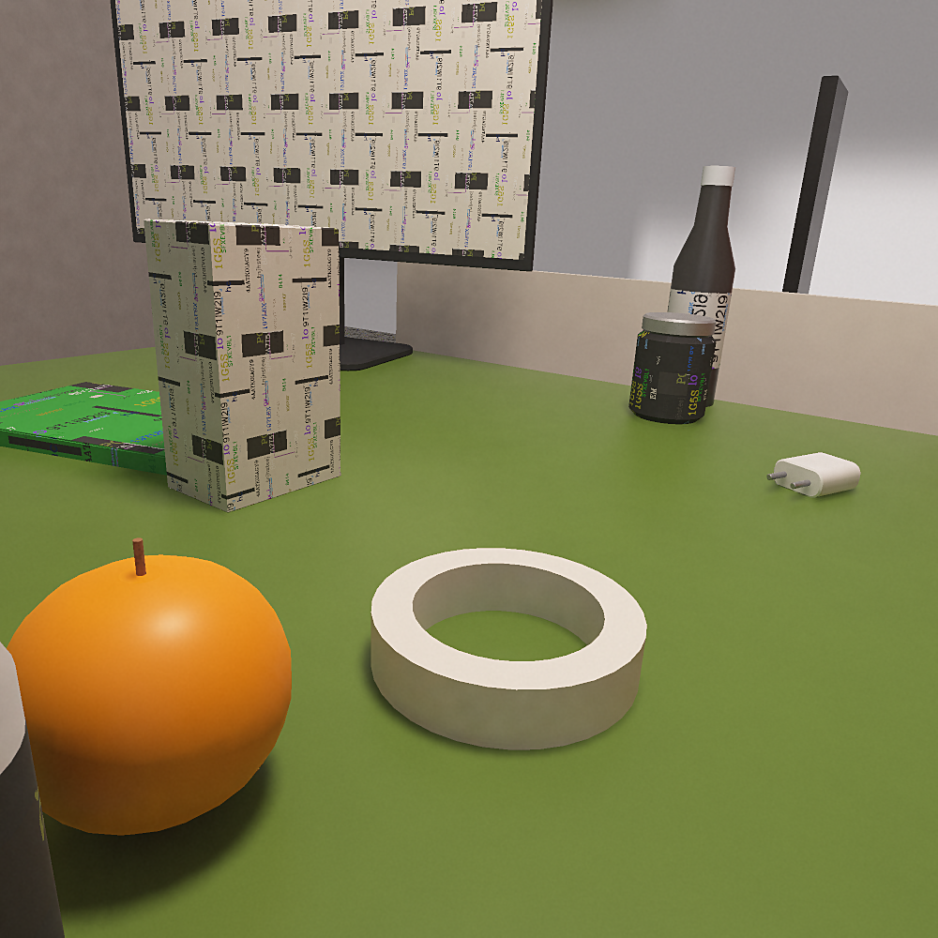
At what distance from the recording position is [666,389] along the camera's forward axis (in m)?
0.65

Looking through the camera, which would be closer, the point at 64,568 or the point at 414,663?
the point at 414,663

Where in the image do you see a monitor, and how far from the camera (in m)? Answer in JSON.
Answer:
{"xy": [341, 125], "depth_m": 0.823}

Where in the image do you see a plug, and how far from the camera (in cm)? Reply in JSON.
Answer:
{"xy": [815, 475], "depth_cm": 48.8}

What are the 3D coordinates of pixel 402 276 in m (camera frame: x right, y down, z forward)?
(-0.120, -0.349, 1.299)

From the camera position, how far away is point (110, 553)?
363 mm

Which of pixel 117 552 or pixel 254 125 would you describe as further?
pixel 254 125

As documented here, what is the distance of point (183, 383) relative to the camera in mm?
415

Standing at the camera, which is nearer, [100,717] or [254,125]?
[100,717]

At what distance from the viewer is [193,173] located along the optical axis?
91.6cm

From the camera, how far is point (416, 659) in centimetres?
24.7

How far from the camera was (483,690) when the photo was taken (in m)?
0.23

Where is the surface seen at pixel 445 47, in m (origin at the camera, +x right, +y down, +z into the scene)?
(-0.025, -0.444, 0.755)

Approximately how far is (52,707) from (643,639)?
7.48 inches

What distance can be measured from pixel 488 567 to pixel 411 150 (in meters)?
0.63

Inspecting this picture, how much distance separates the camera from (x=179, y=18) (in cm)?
86.2

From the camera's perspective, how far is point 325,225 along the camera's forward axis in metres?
0.87

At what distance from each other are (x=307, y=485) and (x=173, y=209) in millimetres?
659

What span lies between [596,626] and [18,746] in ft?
0.70
